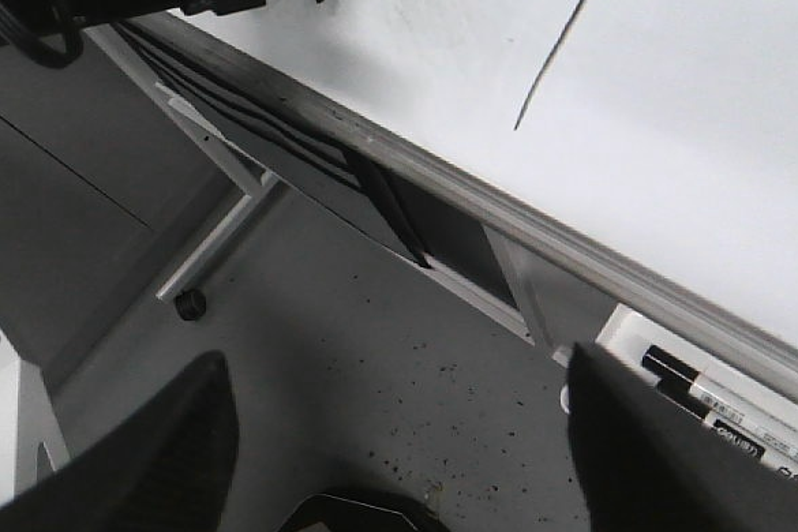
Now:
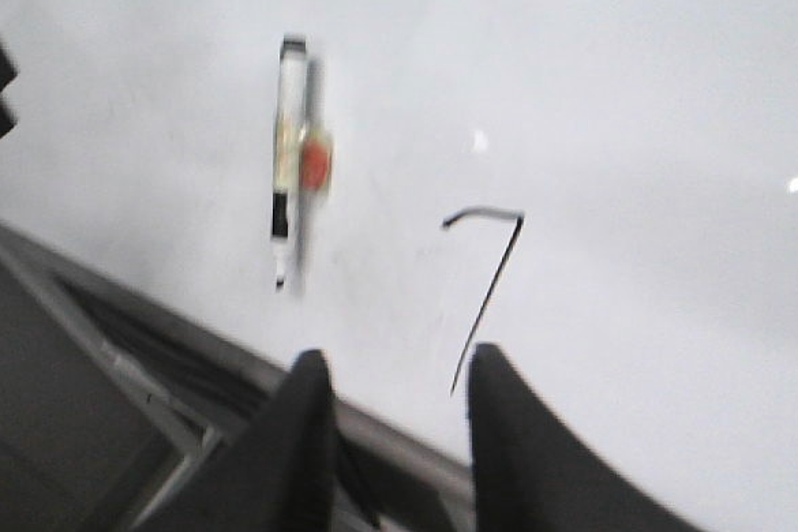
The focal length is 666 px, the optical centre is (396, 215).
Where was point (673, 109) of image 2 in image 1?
out of view
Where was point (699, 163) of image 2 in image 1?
out of view
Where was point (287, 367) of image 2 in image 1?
[331, 99]
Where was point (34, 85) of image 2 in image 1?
out of view
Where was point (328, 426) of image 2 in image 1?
on the gripper
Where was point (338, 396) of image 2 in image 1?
[386, 133]
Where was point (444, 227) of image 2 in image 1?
out of view
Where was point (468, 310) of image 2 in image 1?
[545, 34]
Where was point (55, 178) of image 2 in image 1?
out of view
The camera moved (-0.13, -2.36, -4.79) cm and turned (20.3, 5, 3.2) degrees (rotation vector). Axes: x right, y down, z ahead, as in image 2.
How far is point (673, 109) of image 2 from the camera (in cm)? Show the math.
In image 1: out of view, so can't triangulate
Depth by eye ≈ 26.9 cm
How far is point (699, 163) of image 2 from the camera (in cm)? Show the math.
In image 1: out of view, so can't triangulate
Depth by eye ≈ 26.5 cm
